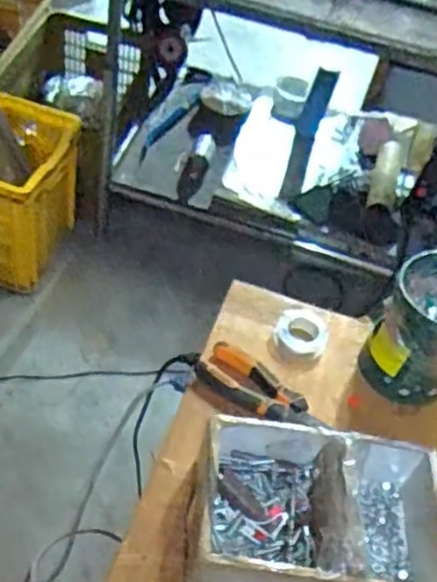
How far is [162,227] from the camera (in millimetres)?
1916

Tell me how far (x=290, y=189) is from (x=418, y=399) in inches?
50.54

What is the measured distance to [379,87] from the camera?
5.383ft

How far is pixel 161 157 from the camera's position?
190.9 centimetres

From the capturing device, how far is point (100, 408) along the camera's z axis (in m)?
1.657

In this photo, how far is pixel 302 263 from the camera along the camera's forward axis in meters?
1.979

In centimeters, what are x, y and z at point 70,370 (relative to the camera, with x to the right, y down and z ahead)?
(-36.9, 19.9, 170.3)

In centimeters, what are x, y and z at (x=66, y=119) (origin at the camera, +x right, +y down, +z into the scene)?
(-38.0, -40.8, 179.0)

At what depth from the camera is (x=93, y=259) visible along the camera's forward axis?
188.8 centimetres

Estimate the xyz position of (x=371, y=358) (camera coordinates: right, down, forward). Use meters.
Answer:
(0.170, 0.079, 0.803)

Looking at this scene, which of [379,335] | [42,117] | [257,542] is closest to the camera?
[257,542]

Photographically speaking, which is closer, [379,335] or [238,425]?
[238,425]

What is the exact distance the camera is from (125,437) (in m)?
1.553

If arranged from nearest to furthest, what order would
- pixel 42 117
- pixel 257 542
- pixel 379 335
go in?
pixel 257 542, pixel 379 335, pixel 42 117

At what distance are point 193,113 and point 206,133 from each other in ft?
0.518

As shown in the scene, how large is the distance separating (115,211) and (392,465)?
4.367 feet

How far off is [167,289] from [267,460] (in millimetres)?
1241

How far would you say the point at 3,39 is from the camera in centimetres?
218.5

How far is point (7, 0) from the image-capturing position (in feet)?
7.092

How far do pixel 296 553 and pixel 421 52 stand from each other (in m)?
1.189

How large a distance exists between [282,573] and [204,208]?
4.570 ft
